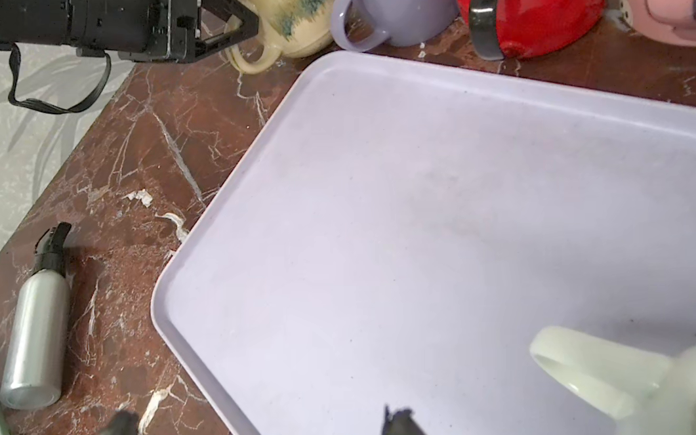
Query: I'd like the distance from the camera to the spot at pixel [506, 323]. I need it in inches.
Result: ~10.1 inches.
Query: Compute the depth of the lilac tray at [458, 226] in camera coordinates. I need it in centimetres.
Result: ~28.8 centimetres.
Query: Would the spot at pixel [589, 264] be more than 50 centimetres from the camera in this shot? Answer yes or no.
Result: No.
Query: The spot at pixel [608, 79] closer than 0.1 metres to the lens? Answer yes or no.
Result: No.
